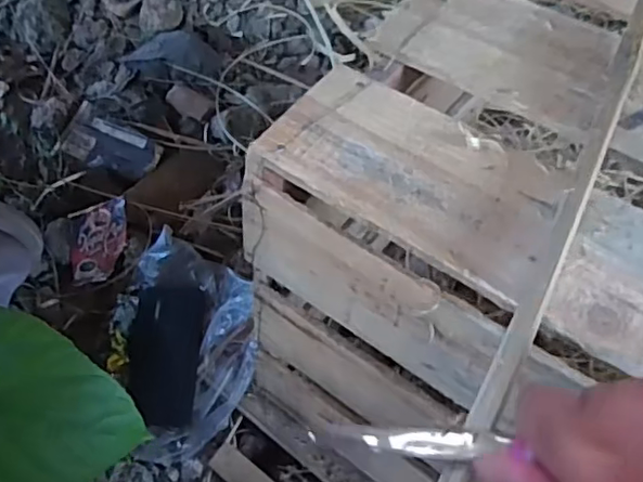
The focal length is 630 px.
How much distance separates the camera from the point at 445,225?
0.36 metres

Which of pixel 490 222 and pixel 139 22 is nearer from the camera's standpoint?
pixel 490 222

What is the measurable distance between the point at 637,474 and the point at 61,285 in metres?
0.67

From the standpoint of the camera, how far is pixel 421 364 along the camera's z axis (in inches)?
16.22

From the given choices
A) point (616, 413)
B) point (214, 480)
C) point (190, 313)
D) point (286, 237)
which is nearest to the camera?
point (616, 413)

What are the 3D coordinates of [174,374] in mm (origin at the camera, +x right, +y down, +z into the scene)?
(-173, 155, 708)

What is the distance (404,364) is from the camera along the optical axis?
1.382 ft

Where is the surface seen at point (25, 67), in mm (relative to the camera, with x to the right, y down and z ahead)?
(-447, -262, 905)

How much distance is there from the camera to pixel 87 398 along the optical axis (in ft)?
1.19

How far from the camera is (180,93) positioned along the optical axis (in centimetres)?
91.1

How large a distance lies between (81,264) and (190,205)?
0.16 meters

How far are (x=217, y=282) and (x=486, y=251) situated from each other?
432 millimetres

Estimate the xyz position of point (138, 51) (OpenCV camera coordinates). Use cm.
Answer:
(-27.9, -28.5, 93.5)

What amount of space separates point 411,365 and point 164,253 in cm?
38.4

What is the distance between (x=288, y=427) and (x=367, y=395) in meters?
0.20

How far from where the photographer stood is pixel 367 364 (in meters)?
0.46

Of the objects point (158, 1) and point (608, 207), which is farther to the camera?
point (158, 1)

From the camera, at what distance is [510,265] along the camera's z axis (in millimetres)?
350

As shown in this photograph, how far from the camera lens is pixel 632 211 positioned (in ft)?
1.22

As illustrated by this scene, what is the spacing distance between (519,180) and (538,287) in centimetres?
7.9

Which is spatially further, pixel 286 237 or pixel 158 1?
pixel 158 1

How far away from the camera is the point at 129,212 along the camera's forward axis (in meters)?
0.76

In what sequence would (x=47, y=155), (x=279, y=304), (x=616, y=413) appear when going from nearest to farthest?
(x=616, y=413) → (x=279, y=304) → (x=47, y=155)
